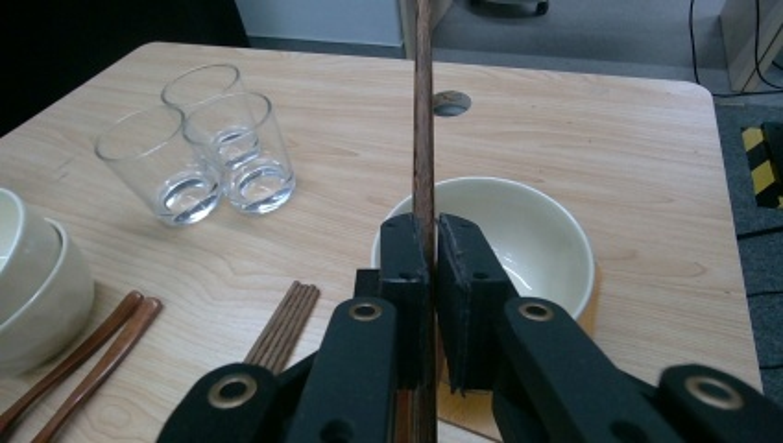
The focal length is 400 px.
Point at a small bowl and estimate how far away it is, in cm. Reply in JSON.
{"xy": [536, 235], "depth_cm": 25.5}
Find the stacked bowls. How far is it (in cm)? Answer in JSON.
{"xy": [37, 287], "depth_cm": 25.3}
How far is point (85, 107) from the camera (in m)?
0.548
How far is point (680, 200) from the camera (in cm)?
31.4
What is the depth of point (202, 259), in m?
0.340
